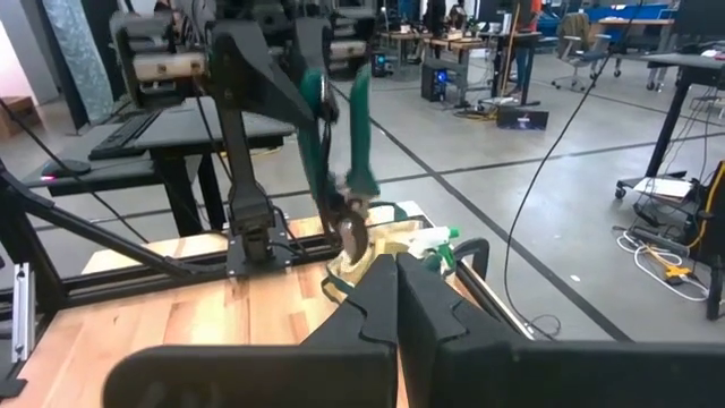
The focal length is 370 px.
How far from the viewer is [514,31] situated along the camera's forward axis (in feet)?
13.697

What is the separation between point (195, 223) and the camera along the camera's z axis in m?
1.193

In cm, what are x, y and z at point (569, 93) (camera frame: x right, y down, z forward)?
(313.3, -168.2, 541.4)

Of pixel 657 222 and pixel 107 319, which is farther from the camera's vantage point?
pixel 657 222

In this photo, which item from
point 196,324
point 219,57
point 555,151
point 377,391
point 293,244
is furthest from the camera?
point 555,151

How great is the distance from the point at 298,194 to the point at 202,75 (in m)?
2.768

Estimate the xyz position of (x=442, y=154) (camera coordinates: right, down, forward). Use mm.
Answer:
(814, -505, 3580)

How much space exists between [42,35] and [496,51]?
17.523 ft

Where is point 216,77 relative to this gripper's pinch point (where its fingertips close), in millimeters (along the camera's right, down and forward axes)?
(-102, -101, 125)

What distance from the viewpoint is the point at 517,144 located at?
12.347ft

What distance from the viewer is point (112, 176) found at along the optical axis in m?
1.042

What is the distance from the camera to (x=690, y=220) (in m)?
2.089

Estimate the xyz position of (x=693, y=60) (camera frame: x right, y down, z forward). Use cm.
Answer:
(191.1, -83.2, 207.1)

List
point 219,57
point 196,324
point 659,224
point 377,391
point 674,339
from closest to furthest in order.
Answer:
point 377,391
point 219,57
point 196,324
point 674,339
point 659,224

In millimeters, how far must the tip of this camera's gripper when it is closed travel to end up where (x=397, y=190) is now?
2828

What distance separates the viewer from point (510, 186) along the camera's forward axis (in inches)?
115.51

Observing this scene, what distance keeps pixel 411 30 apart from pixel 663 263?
545.8 cm

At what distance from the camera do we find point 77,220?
0.602 m

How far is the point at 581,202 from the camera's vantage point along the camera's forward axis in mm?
2702

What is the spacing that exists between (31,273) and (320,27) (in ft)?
2.200

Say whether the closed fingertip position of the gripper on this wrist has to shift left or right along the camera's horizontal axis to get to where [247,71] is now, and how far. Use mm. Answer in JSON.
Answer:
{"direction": "left", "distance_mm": 82}

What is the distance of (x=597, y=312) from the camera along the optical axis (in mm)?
1756

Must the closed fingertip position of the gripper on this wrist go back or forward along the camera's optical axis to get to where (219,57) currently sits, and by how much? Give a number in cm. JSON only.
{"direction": "forward", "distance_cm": 11.8}

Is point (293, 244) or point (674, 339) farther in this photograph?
point (674, 339)

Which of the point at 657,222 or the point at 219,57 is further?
the point at 657,222

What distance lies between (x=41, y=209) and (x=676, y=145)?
452.4 cm

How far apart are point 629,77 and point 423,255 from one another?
746.0 cm
